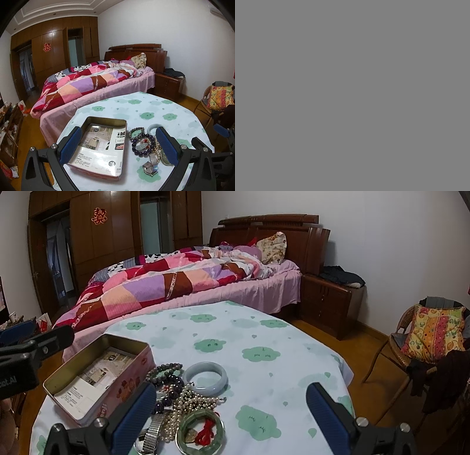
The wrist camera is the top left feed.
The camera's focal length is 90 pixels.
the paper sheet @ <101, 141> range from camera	27.7 cm
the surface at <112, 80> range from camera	117.0 cm
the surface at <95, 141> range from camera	27.4 cm
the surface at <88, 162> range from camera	20.2 cm
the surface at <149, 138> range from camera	25.8 cm
